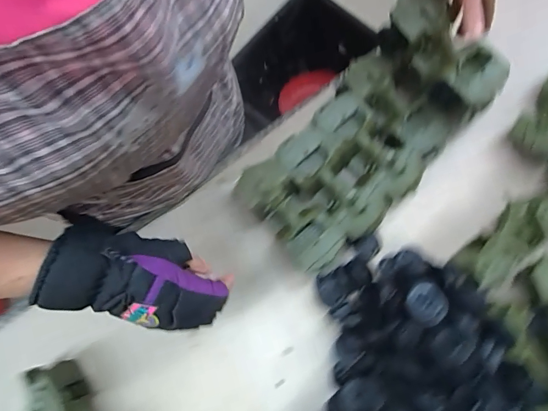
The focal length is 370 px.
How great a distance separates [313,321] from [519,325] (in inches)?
10.66

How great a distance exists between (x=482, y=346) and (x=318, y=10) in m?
1.17

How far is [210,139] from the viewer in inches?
20.60

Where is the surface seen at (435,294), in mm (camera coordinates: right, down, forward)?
(210, 116, 475)

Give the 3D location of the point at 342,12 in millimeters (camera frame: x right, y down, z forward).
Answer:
(230, -645, 1228)

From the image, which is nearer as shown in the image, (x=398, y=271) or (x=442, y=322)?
(x=442, y=322)

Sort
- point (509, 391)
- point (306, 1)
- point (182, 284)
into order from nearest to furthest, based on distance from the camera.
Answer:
point (182, 284)
point (509, 391)
point (306, 1)

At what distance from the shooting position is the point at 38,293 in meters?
0.34

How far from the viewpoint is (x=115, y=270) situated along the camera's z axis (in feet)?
1.20

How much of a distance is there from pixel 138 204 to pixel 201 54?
30.3 cm

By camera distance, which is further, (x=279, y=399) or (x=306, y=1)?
(x=306, y=1)

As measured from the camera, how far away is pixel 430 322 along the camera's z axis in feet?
1.56

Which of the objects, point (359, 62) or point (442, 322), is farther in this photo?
point (359, 62)

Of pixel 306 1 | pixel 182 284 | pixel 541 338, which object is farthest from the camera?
pixel 306 1

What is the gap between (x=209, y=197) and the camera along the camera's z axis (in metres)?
0.60

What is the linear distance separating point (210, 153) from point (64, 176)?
0.32m

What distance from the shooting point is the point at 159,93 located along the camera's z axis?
0.826ft

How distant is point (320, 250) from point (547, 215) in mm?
330

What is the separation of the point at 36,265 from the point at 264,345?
0.34 metres

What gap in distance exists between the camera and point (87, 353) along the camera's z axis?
563mm

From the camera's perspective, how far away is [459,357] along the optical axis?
44.4cm

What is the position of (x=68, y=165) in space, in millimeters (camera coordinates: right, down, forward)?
(-126, -24, 227)

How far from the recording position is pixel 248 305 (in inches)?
22.59
